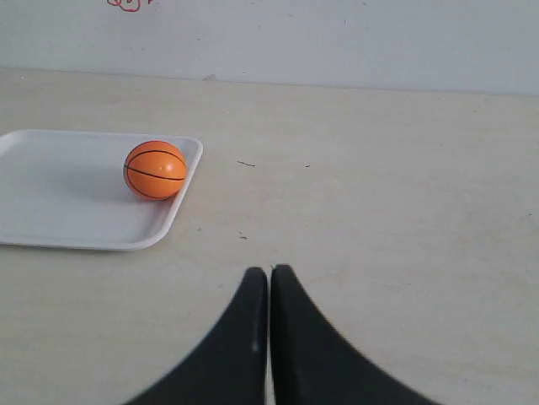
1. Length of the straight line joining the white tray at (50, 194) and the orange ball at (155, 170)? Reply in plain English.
Going straight from the white tray to the orange ball covers 13.3 cm.
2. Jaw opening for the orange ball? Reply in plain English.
The orange ball is roughly 5.8 cm across.
